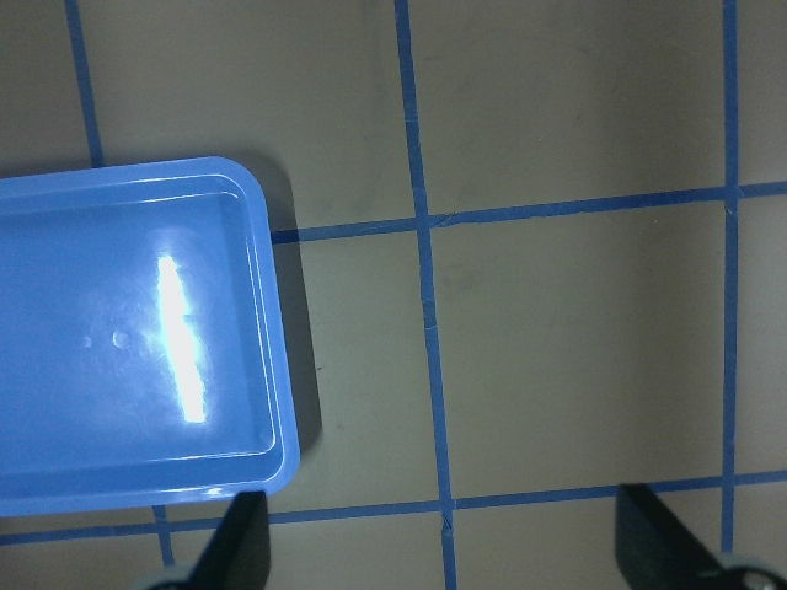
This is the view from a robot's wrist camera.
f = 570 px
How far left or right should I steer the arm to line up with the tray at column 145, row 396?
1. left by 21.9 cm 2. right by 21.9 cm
1
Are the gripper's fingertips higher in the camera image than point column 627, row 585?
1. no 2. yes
2
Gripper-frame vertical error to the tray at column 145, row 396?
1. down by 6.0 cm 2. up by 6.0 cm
1
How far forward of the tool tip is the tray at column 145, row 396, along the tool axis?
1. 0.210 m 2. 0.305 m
2
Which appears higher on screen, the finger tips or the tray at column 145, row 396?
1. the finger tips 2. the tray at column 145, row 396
2
